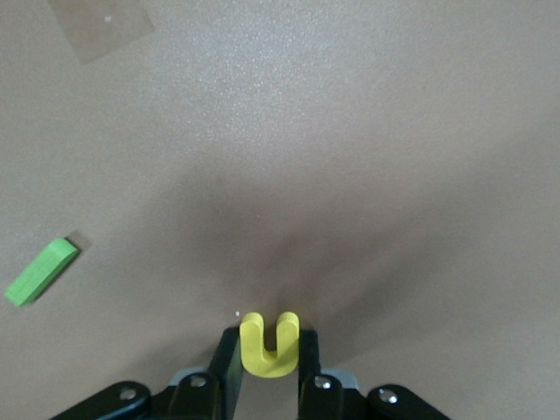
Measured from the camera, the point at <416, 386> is 15.8 cm away.
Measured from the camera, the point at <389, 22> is 13.5 cm away.
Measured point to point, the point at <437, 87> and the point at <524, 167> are 4.5 cm apart.
